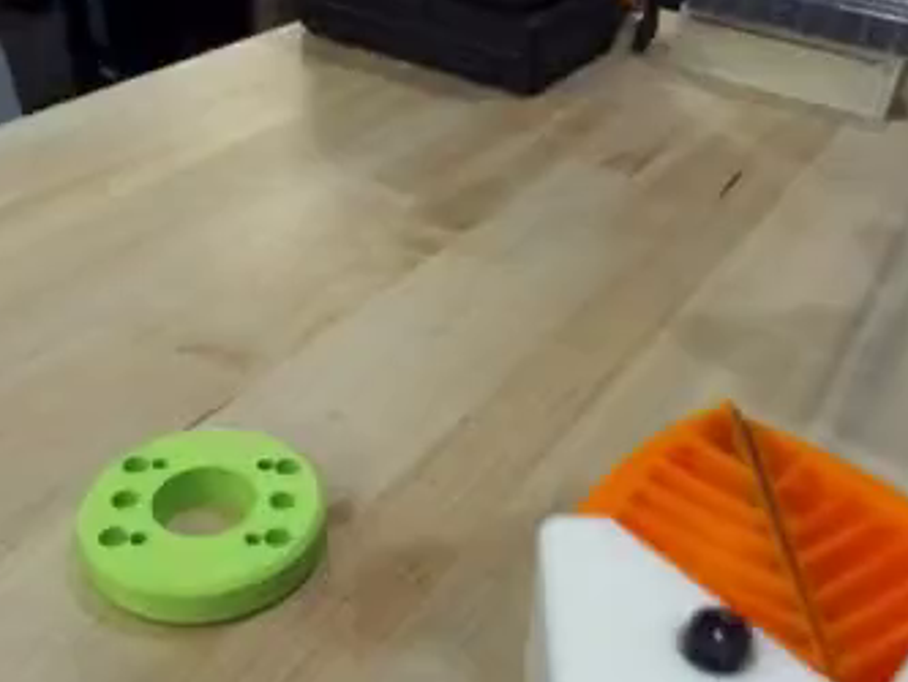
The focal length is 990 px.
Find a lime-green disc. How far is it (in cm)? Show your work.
Pixel: (184, 574)
Edges: (77, 527), (323, 527)
Size in the image = 323 - 77 = 246 px
Real size ≈ 8.7 cm
Distance = focal length × real size / size in the image = 990 × 8.7 / 246 = 35.0 cm
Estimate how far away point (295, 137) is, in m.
0.681
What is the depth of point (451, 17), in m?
0.762
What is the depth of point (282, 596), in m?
0.362
